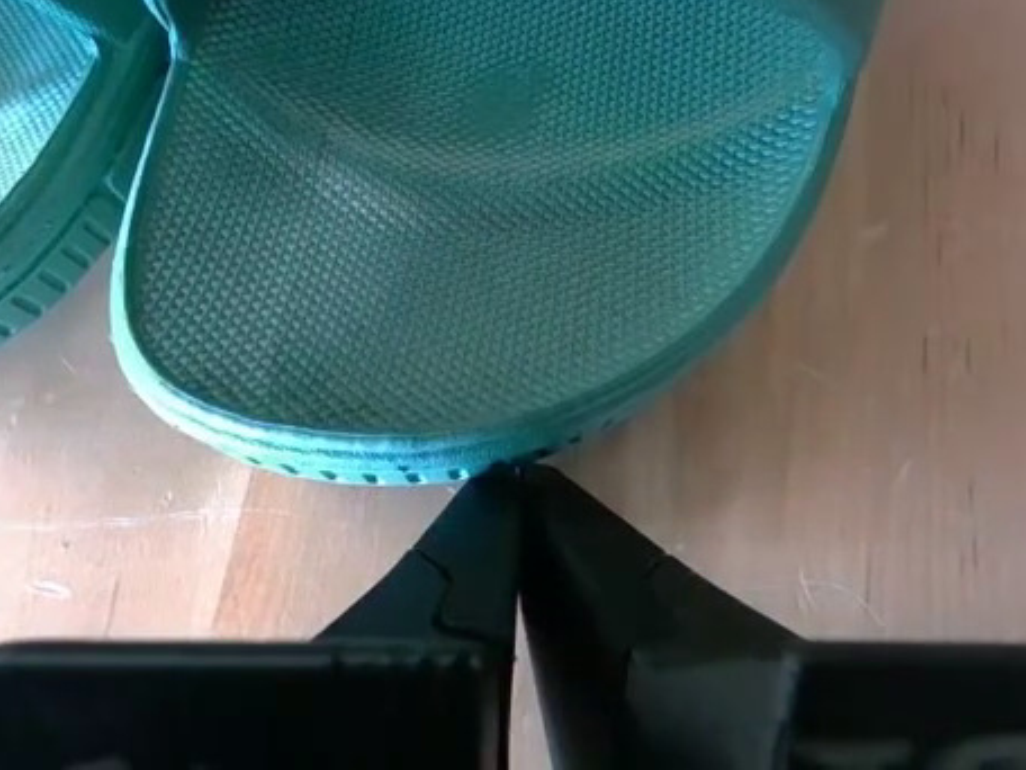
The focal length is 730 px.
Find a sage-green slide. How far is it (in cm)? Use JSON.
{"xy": [489, 154], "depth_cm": 11.6}
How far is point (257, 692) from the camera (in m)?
0.034
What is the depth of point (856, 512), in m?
0.105
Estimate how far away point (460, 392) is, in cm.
10.4
